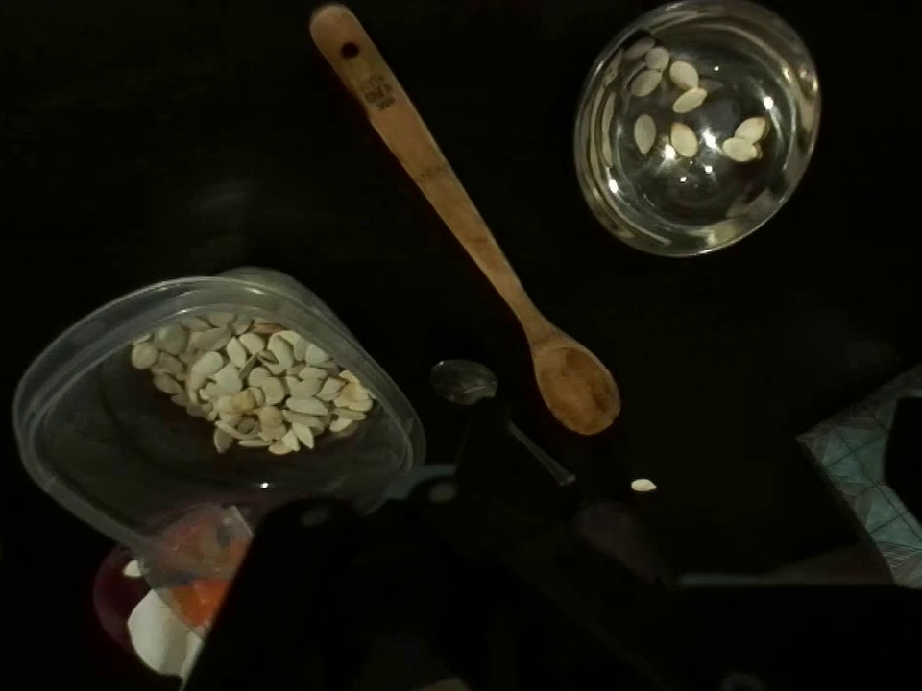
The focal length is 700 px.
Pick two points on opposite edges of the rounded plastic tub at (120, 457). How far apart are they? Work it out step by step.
True span ≈ 15.9 cm
Opposite edges: (51, 495), (361, 349)
Span in pixels = √((361 - 51)² + (495 - 349)²) = 343 px
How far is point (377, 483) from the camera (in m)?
0.400
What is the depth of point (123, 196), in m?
0.345
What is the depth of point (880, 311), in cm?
49.6
